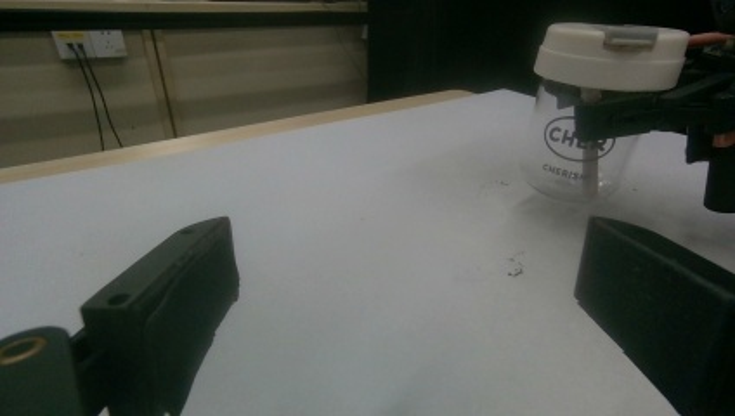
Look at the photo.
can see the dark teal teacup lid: No.
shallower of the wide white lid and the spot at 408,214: The wide white lid.
